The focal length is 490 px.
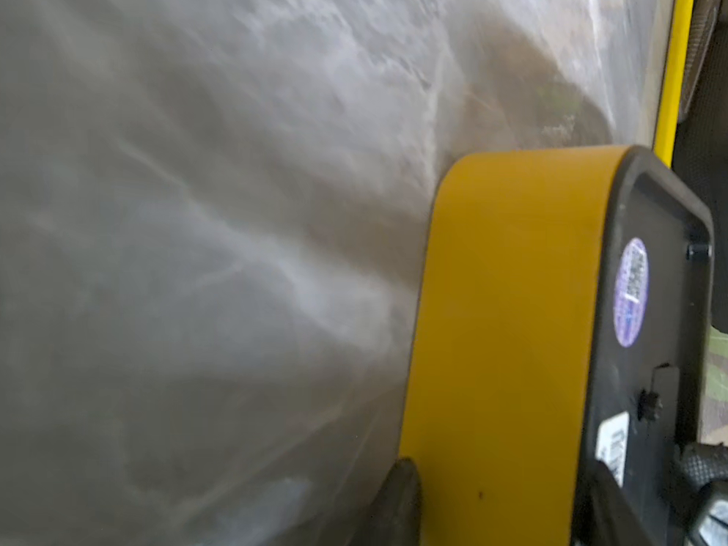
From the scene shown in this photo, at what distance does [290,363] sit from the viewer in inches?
3.53

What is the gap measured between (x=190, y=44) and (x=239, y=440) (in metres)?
0.054

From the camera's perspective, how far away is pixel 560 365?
8.0cm

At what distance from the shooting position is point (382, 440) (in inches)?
4.20

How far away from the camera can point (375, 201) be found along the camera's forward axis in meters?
0.097

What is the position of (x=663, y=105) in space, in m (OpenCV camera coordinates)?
(0.144, -0.076, 0.207)

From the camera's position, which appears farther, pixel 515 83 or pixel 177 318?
pixel 515 83

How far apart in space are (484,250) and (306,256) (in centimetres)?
3.2

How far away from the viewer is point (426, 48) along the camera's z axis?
0.330ft

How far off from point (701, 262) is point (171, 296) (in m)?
0.148

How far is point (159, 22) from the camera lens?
69 mm

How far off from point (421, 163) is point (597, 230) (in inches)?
1.63

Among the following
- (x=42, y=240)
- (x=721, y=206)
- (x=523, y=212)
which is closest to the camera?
(x=42, y=240)

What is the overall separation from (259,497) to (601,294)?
0.062 m

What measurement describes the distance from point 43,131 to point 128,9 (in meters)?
0.017

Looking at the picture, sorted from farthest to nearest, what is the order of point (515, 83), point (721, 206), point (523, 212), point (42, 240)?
point (721, 206) > point (515, 83) > point (523, 212) > point (42, 240)

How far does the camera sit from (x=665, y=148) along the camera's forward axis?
20.3cm

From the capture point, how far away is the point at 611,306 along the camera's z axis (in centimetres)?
7.7

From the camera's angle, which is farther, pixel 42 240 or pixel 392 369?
pixel 392 369

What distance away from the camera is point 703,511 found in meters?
0.118

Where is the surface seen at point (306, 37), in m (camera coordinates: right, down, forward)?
(-0.009, -0.036, 0.083)

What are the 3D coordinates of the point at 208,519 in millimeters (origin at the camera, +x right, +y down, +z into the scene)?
(-21, 33, 84)

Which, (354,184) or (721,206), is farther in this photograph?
(721,206)
